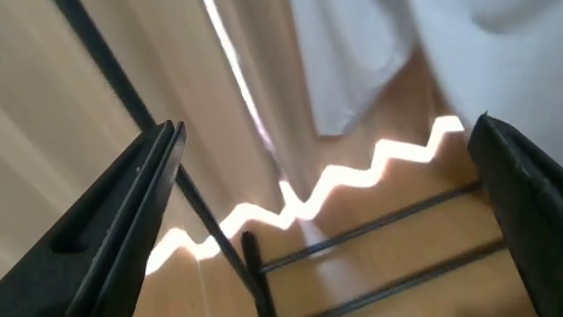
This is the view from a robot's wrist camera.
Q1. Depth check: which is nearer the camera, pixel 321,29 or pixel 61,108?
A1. Pixel 321,29.

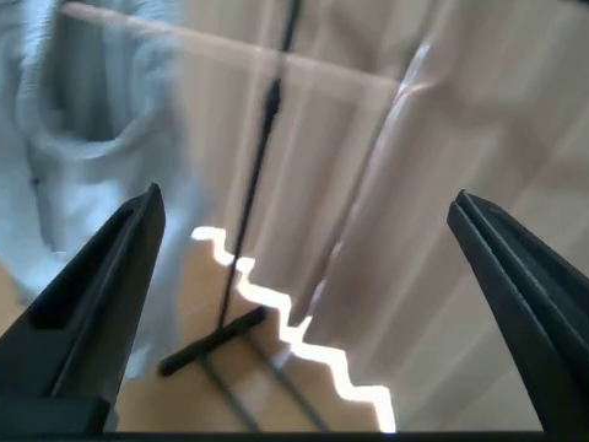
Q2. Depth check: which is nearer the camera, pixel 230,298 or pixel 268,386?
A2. Pixel 268,386.

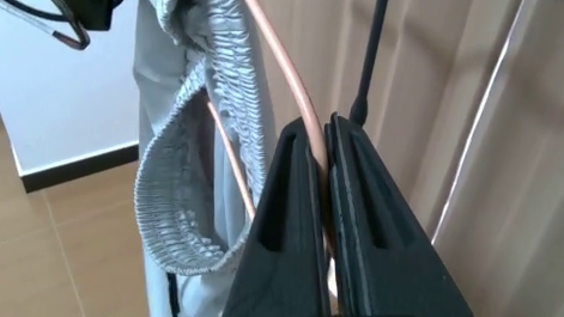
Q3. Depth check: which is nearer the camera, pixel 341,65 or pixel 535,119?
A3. Pixel 535,119.

